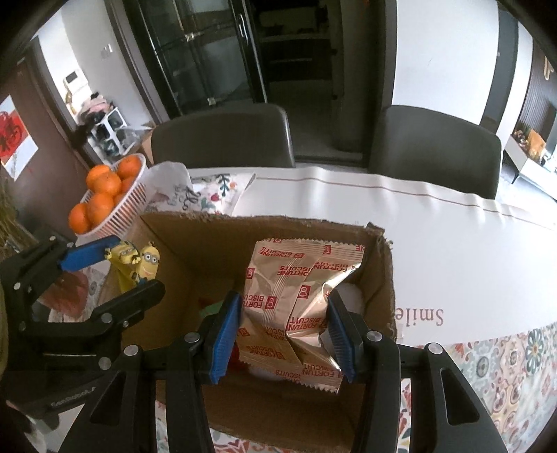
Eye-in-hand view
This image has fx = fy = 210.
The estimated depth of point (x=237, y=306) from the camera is 10.6 cm.
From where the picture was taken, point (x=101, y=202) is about 30.5 cm away.
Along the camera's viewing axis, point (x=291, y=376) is 10.5 cm out.
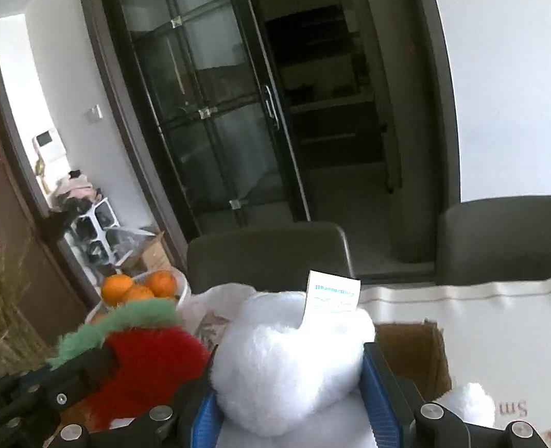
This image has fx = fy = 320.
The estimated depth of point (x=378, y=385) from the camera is 8.3 cm.
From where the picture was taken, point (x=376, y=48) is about 123.3 cm away.
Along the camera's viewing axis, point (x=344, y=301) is 10.7 cm out.
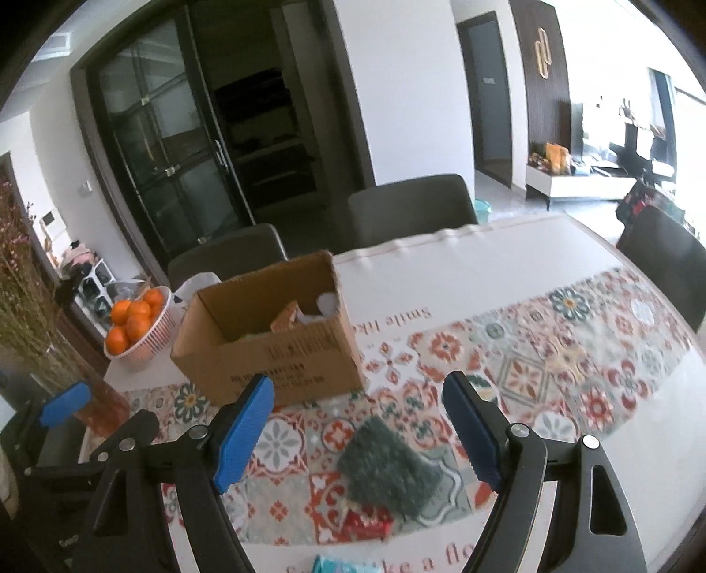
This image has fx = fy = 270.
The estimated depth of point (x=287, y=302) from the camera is 42.7 cm.
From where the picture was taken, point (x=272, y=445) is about 33.4 cm away.
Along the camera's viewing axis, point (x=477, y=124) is 276.7 cm out.
